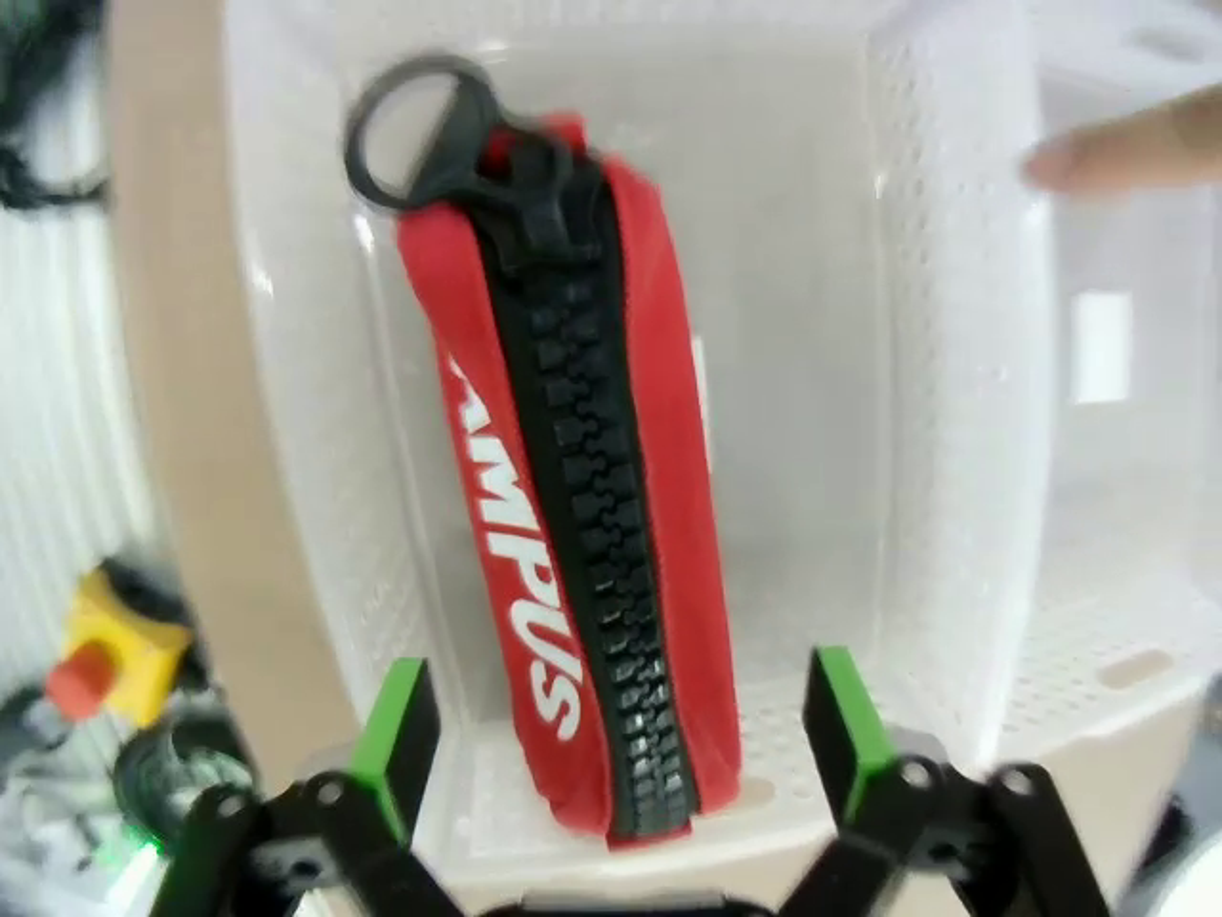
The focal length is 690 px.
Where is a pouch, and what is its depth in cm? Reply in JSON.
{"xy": [575, 480], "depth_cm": 14.7}
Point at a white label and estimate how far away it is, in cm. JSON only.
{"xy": [1106, 344], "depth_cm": 25.6}
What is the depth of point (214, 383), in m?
0.225
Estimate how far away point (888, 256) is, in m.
0.235
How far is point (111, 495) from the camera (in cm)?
35.9
